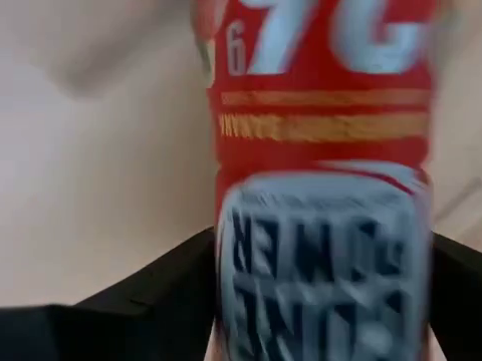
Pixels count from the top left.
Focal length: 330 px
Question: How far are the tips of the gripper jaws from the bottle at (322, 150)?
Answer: Estimated at 0.052 meters.

